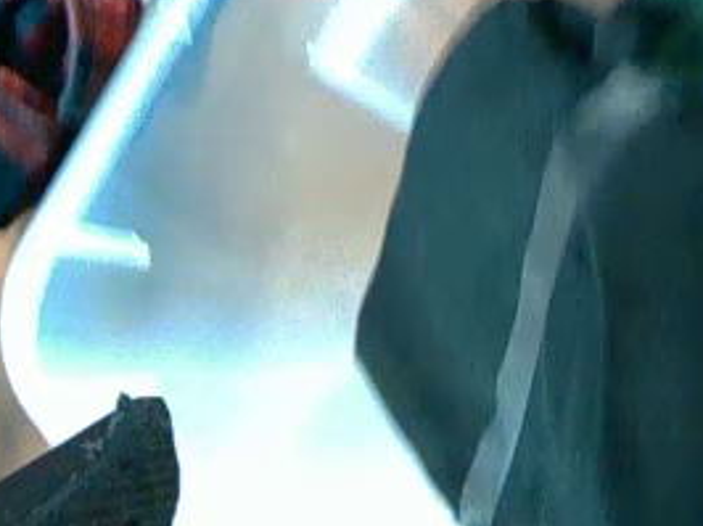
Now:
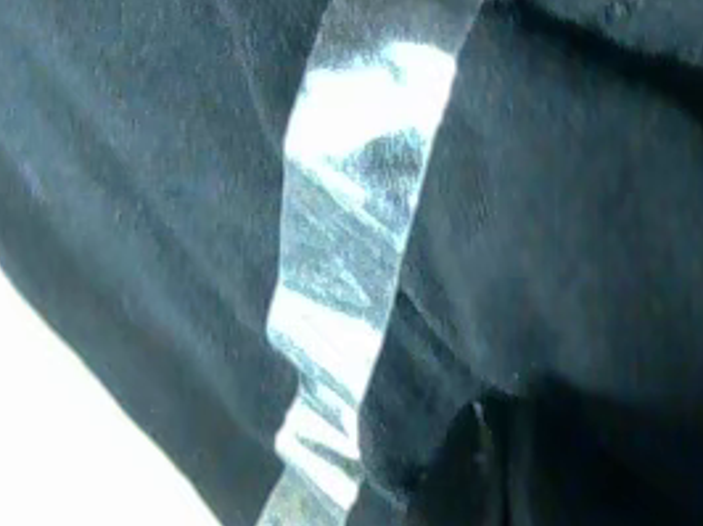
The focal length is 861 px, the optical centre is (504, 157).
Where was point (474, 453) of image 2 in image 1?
on the gripper
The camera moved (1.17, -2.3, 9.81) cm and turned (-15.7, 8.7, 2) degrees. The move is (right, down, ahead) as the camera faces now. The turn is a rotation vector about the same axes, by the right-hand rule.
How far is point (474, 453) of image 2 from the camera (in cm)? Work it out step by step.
Match in image 1: it moves with the camera, so can't triangulate
Depth ≈ 7.9 cm
